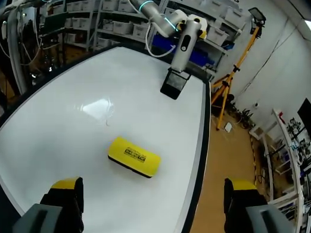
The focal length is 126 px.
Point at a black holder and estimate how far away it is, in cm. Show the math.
Location: (174, 83)
Opposite edges: (164, 80), (183, 88)
Apparent span = √((183 - 164)² + (88 - 80)²) = 21 px
True span ≈ 7.4 cm
Distance from the camera = focal length · true span / apparent span = 126 · 7.4 / 21 = 44.4 cm
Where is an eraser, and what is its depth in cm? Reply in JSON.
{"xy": [133, 156], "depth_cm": 25.3}
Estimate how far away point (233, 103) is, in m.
2.25
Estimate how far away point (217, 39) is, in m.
1.25
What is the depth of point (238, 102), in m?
2.20
